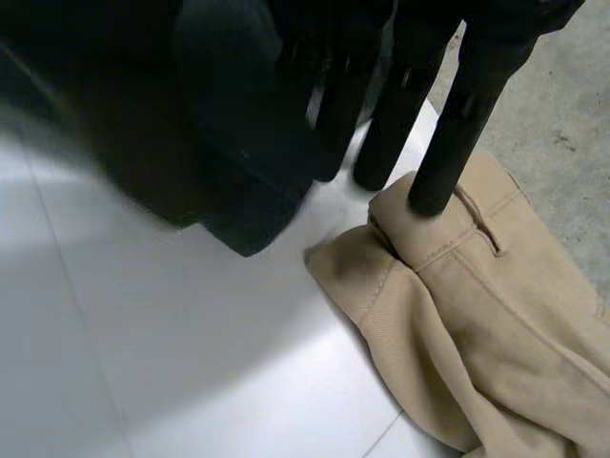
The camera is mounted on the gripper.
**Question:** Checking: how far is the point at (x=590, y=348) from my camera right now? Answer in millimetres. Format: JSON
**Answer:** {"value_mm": 144}

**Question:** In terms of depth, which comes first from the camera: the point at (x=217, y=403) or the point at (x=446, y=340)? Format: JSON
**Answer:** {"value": "point at (x=217, y=403)"}

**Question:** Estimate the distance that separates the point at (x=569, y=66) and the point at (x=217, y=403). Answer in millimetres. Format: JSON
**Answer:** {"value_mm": 548}

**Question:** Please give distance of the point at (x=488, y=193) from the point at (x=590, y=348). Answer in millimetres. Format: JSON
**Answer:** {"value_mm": 85}

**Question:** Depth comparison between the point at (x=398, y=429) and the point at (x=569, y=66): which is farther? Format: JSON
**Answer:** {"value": "point at (x=569, y=66)"}

